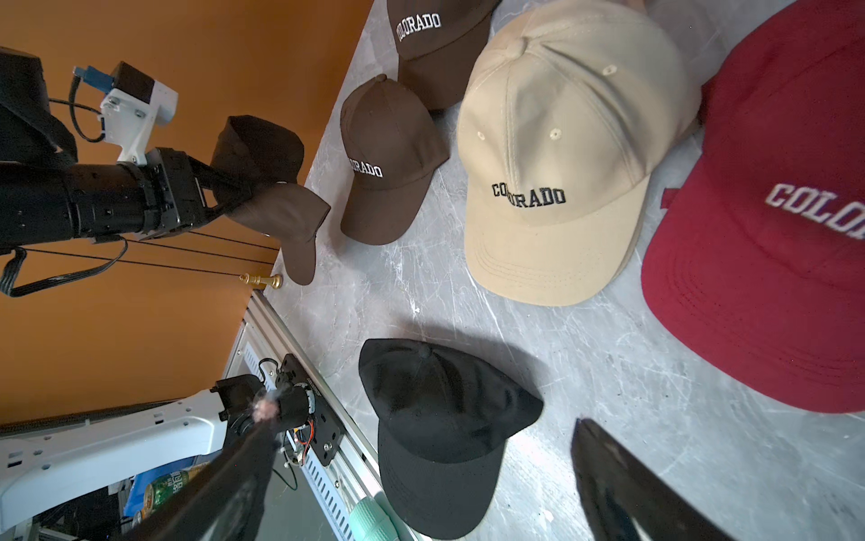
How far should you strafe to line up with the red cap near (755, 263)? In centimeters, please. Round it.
Right: 22 cm
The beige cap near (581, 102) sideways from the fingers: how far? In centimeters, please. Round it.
Right: 12 cm
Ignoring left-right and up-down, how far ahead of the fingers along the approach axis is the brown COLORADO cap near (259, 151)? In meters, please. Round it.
0.34 m
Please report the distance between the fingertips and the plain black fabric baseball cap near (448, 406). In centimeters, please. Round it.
22 cm
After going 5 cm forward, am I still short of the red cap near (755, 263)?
Yes
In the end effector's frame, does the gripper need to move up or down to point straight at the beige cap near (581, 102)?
Up
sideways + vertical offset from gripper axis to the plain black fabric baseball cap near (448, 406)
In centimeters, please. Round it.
Right: 2 cm / down: 16 cm
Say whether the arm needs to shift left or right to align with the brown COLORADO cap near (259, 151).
Left
